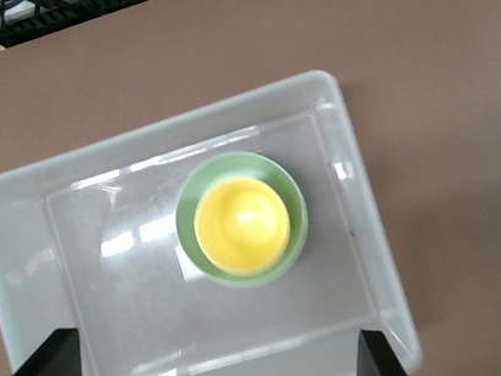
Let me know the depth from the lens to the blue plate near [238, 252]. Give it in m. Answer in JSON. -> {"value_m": null}
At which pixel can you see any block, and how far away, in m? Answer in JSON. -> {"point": null, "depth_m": null}
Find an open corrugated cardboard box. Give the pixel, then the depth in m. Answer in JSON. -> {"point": null, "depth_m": null}
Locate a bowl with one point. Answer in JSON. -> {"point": [240, 167]}
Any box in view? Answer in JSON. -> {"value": true}
